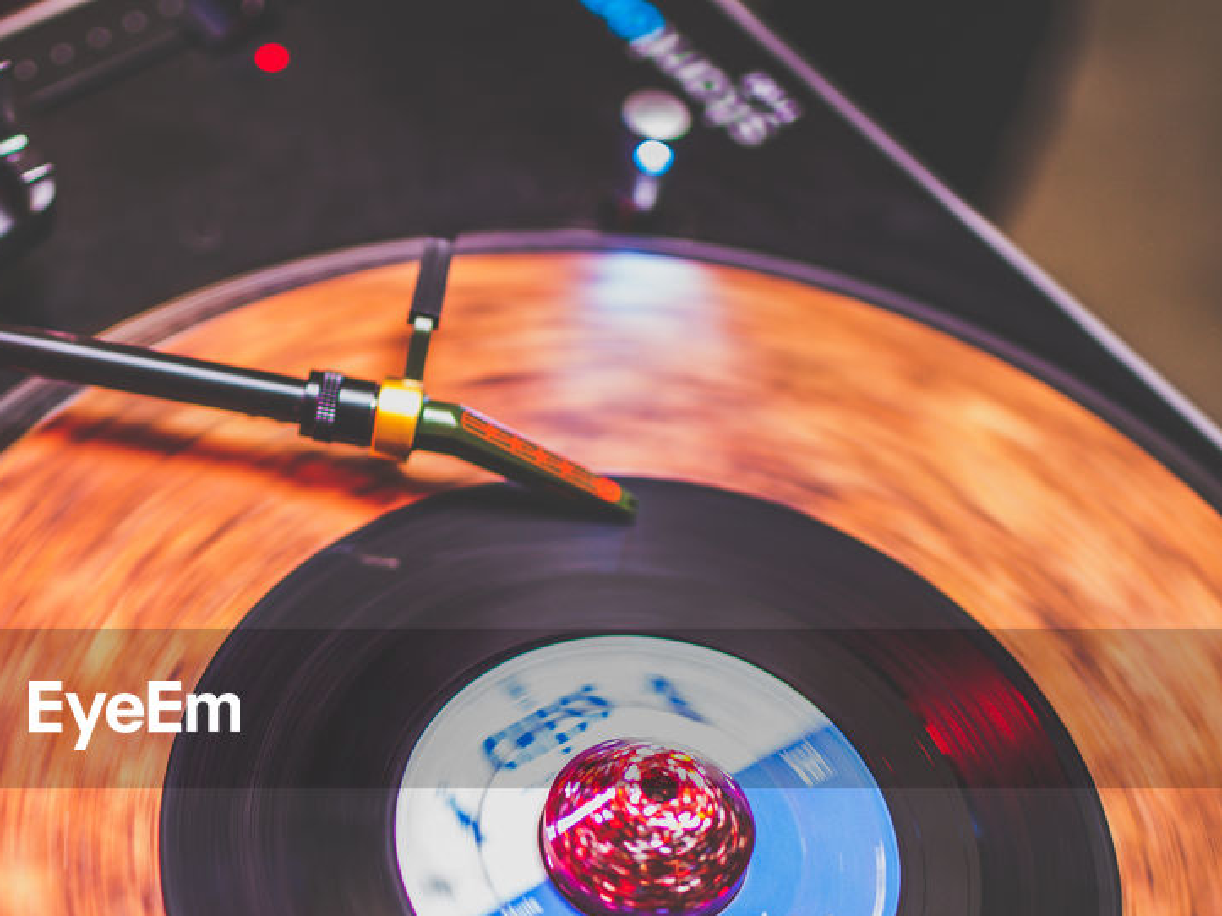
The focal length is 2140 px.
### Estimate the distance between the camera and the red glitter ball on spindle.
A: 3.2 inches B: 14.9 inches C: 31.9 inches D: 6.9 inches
B

